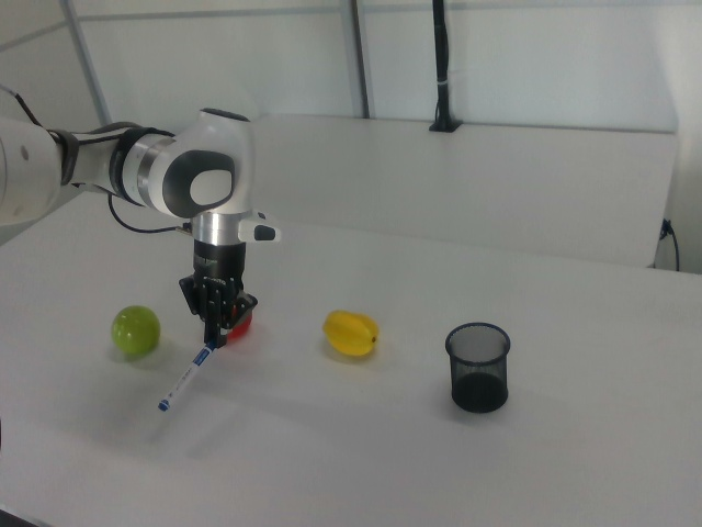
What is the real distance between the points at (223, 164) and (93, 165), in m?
0.162
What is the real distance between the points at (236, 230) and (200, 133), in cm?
14.8
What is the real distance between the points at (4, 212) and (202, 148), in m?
0.272
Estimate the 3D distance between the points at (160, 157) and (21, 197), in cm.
21.4
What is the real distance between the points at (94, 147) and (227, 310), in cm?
30.7
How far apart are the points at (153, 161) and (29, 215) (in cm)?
19.3
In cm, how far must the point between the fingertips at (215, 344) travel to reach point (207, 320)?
4.5
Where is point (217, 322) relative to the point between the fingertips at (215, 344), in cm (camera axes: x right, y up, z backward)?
1.0, 3.7, 3.2
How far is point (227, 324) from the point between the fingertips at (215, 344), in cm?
6.1
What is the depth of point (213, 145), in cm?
86.3
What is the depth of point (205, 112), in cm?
88.4
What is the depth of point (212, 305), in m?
1.023
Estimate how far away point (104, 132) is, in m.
0.875
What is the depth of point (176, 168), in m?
0.817
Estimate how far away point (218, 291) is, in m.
0.983
